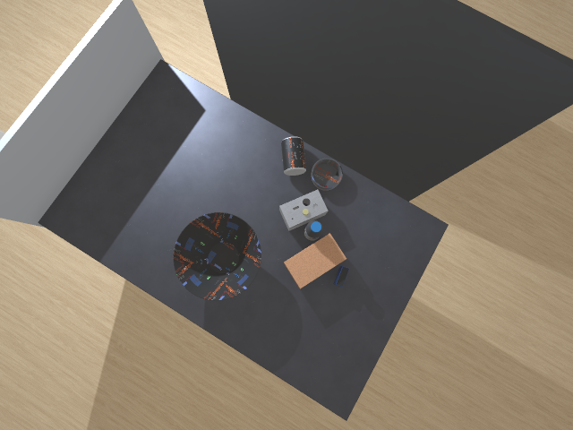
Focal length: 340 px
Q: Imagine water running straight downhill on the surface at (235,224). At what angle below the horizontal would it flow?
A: Around 56 degrees
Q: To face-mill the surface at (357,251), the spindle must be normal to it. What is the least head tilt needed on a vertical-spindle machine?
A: Around 0 degrees
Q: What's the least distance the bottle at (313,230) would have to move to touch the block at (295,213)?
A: Around 1.1 centimetres
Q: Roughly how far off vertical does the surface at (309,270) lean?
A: Around 90 degrees
